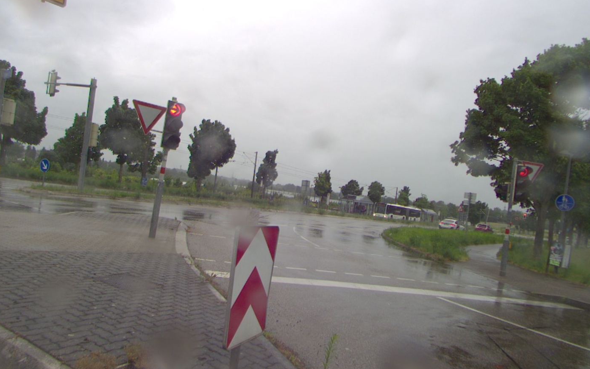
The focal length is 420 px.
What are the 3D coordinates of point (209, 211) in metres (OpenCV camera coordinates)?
(-4.67, 1.44, 22.61)

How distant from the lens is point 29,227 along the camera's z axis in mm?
8806

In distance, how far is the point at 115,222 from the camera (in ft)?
39.1

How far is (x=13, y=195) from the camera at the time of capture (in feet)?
50.3

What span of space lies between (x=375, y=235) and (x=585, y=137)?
11154 millimetres

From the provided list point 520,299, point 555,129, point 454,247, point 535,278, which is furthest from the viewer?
point 454,247

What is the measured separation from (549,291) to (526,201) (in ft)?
9.59

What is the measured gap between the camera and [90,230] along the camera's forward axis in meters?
9.66

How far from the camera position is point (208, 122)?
49.6 meters

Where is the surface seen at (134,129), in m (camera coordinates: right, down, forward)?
(-16.67, -5.49, 42.85)

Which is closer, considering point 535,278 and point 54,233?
point 54,233

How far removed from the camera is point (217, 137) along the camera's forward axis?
49.4 meters

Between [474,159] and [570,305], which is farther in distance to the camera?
[474,159]

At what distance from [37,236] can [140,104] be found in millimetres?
3643

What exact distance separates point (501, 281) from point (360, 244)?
607cm

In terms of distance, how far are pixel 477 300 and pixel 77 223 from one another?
9.72 m

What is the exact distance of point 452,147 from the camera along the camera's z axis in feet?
70.4

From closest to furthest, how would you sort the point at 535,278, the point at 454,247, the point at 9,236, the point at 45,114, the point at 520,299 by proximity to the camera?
the point at 9,236 < the point at 520,299 < the point at 535,278 < the point at 454,247 < the point at 45,114

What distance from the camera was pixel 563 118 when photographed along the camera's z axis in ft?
52.5

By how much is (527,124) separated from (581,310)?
10.4 m

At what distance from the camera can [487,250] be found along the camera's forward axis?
25279mm

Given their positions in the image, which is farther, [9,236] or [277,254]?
[277,254]

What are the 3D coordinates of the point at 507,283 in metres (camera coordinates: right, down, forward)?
(6.16, 2.78, 12.41)
